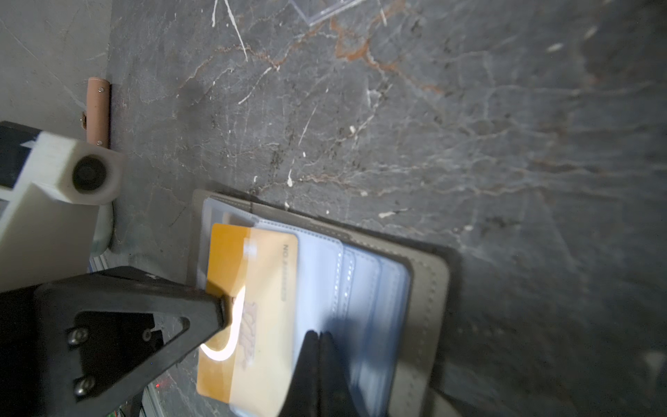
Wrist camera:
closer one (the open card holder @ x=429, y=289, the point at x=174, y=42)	the open card holder @ x=429, y=289
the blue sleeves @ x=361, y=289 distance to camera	9.1 centimetres
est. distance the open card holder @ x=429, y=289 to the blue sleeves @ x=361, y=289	2.4 centimetres
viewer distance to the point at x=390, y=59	8.7 centimetres
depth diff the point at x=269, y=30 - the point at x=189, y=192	-5.9 centimetres
